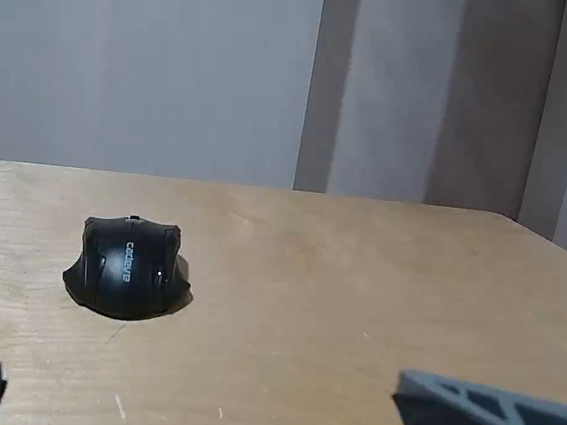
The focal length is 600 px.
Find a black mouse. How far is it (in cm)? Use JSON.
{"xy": [128, 276], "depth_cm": 32.8}
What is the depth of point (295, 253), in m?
0.455
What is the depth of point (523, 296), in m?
0.424
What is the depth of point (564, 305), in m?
0.416
